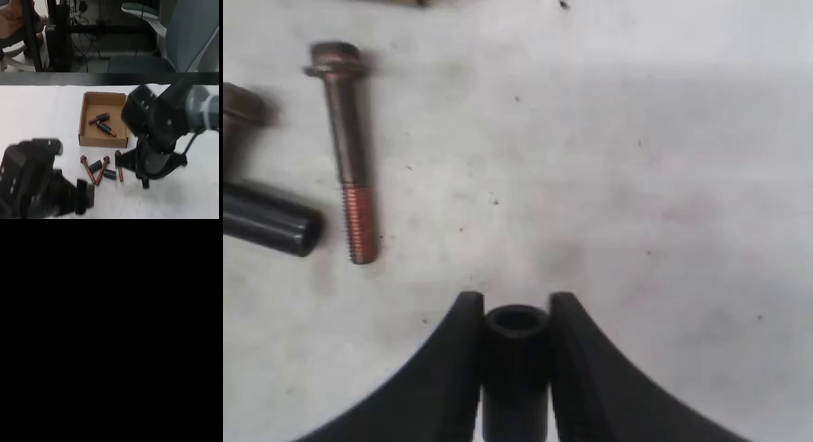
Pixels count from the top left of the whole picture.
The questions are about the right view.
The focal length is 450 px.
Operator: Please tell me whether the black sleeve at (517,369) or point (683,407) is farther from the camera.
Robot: The black sleeve at (517,369), it's more distant.
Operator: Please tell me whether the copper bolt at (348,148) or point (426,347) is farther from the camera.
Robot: The copper bolt at (348,148), it's more distant.
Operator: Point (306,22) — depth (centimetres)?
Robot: That's 15.6 centimetres.
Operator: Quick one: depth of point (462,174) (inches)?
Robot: Roughly 6.4 inches from the viewpoint.
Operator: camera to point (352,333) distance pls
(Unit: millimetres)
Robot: The camera is 168 millimetres from point (352,333).
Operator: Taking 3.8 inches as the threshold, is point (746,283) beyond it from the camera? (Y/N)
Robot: Y
